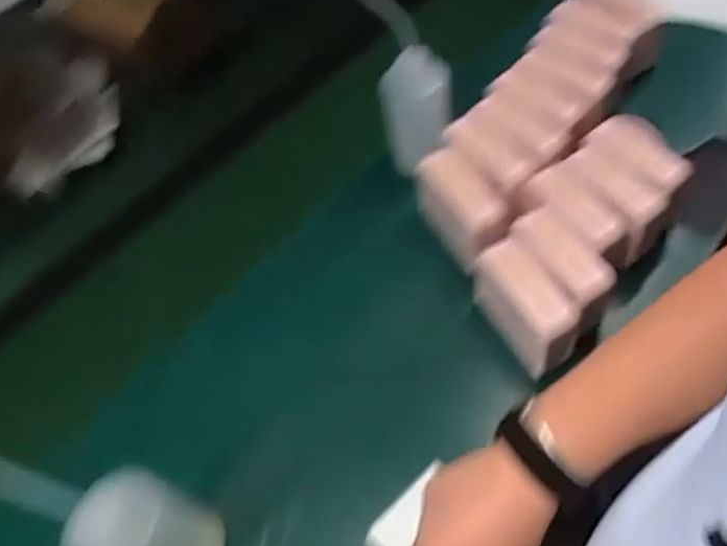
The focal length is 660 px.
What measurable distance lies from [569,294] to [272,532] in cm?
37.9

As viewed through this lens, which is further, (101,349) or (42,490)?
(101,349)

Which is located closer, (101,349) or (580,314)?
(580,314)

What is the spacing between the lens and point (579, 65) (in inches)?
30.91

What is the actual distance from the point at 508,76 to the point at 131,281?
567 mm

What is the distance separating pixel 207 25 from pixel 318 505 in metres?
0.983

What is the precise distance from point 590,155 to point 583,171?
2.2 cm

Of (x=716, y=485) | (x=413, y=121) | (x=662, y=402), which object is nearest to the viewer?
(x=716, y=485)

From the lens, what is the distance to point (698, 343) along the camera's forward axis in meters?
0.371

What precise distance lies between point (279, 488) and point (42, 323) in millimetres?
445

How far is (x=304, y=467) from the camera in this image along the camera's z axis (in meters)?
0.695

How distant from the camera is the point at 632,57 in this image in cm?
77.3

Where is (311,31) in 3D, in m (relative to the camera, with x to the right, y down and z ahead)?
(-0.091, -0.477, 1.320)

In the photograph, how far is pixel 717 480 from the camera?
0.845 ft

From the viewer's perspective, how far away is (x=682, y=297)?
40.0 cm

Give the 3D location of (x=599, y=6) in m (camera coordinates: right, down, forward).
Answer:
(0.319, -0.357, 0.832)

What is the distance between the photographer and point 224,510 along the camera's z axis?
2.255 ft

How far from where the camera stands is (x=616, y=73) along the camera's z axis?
768 millimetres

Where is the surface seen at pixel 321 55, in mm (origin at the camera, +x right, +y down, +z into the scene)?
(-76, -448, 1375)

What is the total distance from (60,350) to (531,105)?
2.300 feet

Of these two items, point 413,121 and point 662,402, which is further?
point 413,121

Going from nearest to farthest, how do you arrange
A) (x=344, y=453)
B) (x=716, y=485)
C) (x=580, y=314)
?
(x=716, y=485) → (x=580, y=314) → (x=344, y=453)

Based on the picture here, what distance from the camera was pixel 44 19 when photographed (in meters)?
1.009
